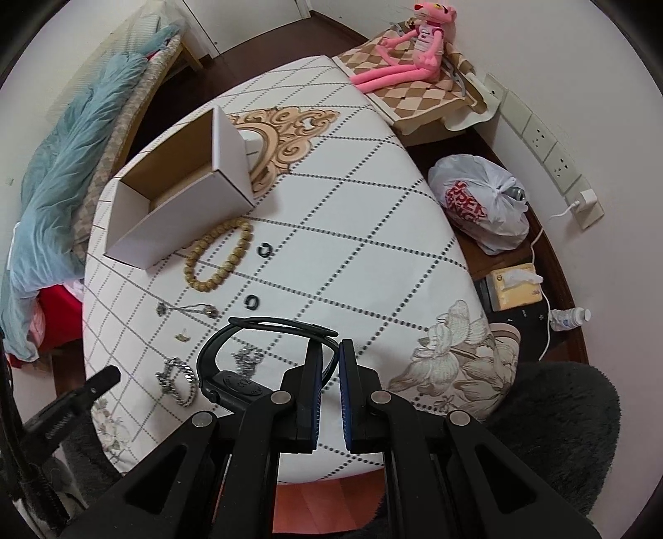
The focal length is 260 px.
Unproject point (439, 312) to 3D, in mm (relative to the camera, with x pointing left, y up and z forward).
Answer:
(-85, -24, 184)

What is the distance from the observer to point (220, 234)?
0.826 ft

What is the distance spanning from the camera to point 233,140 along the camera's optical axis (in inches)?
9.40

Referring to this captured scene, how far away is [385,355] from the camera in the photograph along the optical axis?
0.186m

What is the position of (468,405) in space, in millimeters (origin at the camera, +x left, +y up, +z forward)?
(-108, -95, 160)

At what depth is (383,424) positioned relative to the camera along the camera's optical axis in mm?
70

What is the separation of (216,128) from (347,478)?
775mm

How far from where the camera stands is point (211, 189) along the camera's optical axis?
19.9cm

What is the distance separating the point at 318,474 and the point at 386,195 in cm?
25.2

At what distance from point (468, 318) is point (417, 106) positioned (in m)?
0.589

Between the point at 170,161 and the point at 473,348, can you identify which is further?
the point at 170,161

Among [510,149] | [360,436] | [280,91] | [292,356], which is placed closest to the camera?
[360,436]

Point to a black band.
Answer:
(265, 328)

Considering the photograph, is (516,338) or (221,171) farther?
(516,338)

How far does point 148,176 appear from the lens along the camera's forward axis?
26.5 cm

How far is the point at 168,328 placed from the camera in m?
0.240

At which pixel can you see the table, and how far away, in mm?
(373,199), 220 mm

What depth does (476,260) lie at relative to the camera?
1.932 ft

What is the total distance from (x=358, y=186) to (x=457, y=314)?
0.469 ft
